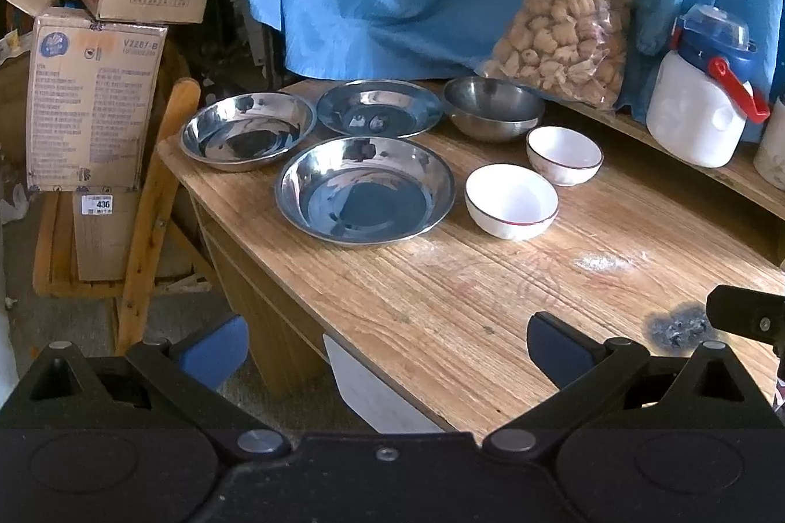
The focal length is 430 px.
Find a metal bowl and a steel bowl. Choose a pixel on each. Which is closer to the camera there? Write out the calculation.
Metal bowl: pixel (348, 190), depth: about 42.0 cm
Steel bowl: pixel (499, 104), depth: about 51.5 cm
Comparison: 42.0 < 51.5
Answer: metal bowl
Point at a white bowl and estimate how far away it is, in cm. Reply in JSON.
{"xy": [513, 203], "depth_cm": 40.0}
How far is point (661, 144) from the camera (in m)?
0.388
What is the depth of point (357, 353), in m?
0.303
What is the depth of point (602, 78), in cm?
41.4
